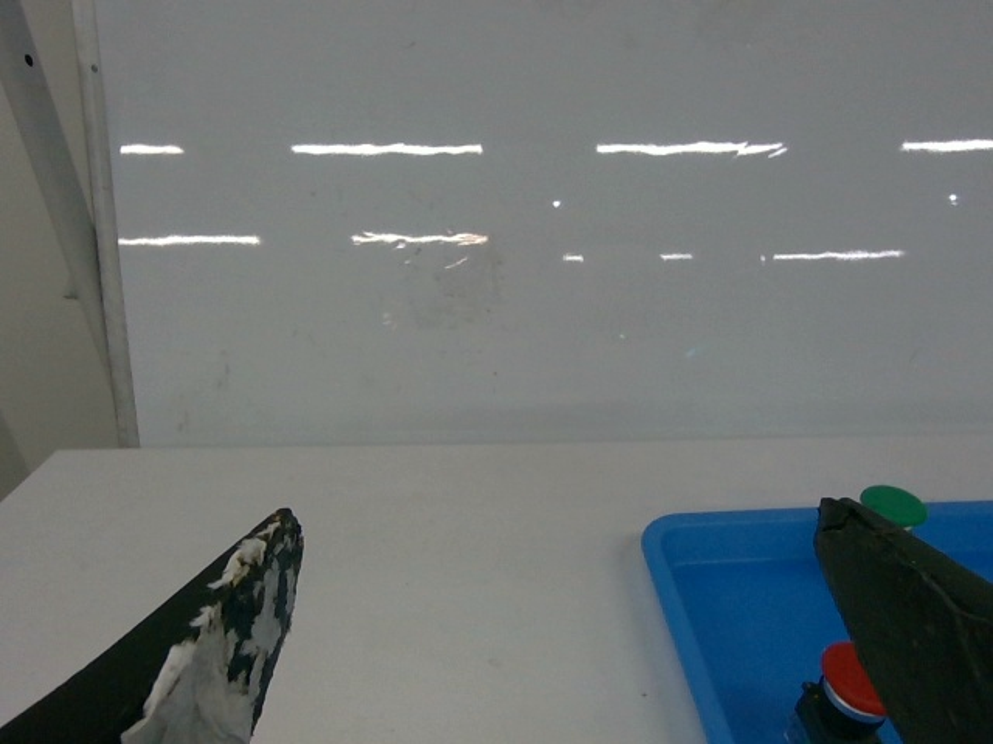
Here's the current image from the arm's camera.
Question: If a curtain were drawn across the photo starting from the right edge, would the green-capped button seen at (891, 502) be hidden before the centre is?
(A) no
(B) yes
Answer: B

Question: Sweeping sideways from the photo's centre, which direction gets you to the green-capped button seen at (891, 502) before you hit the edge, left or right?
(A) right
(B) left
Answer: A

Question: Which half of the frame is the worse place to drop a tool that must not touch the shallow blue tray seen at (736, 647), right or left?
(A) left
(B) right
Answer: B

